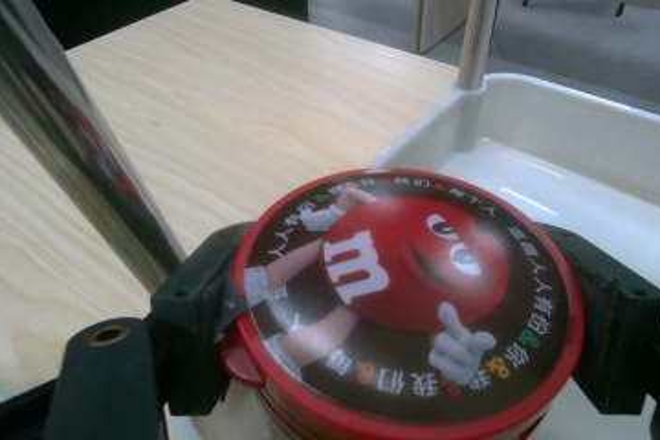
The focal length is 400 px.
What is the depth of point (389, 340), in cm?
6.7
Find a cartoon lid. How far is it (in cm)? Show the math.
Location: (406, 288)
Opposite edges: (246, 297), (576, 297)
Size in pixels = 576 − 246 = 330 px
True size ≈ 6.2 cm
Distance from the camera = focal length × true size ÷ size in pixels = 400 × 6.2 ÷ 330 = 7.5 cm
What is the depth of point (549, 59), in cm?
164.8
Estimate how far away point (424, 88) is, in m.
0.333
